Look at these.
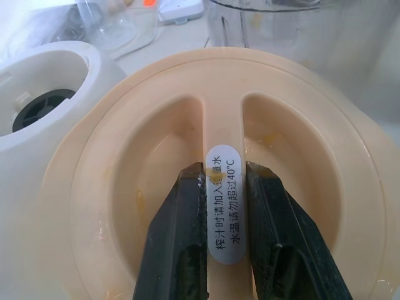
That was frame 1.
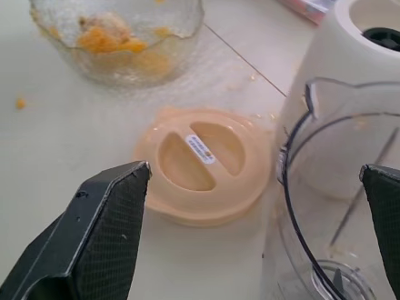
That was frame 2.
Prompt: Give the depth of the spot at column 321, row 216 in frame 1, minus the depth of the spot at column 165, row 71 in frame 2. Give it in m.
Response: -0.320 metres.

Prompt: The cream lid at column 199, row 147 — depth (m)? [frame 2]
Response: ~0.326 metres.

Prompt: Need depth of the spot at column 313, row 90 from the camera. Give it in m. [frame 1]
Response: ~0.117 metres.

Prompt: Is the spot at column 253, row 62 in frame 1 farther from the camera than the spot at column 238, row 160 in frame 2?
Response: No.

